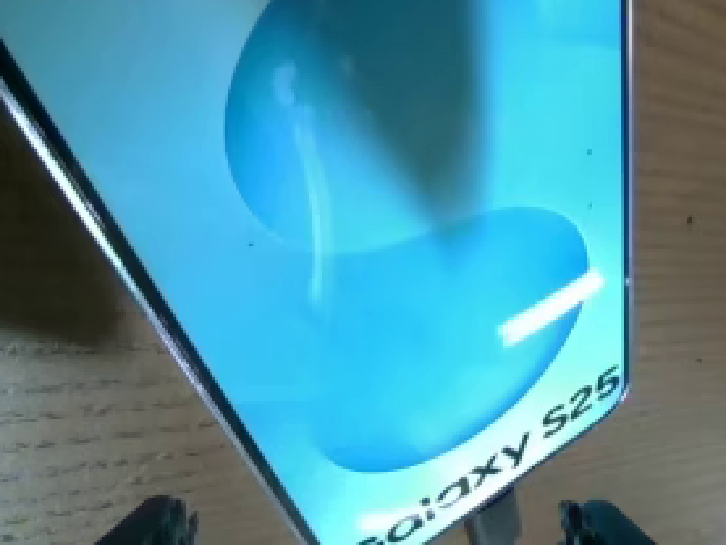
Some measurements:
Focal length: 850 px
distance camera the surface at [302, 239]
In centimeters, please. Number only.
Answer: 10.1
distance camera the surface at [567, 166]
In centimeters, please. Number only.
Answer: 12.0
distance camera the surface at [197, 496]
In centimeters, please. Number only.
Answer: 13.0
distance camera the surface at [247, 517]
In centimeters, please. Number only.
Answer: 14.0
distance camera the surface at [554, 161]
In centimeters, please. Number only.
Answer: 11.7
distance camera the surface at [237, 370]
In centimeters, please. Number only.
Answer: 10.9
